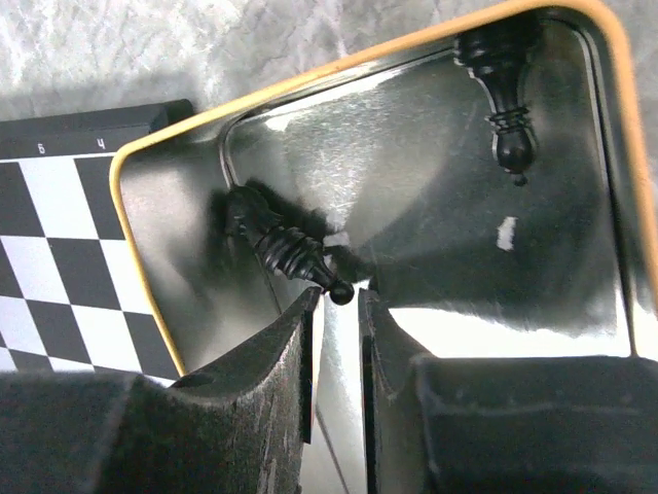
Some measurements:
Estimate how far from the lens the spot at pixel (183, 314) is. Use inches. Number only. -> 5.3
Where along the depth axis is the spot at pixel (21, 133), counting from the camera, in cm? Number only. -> 17.5
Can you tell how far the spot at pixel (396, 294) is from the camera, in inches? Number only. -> 5.8
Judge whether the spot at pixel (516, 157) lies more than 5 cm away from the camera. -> yes
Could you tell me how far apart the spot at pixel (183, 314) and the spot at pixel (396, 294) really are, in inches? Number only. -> 2.6
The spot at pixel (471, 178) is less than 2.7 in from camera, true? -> no
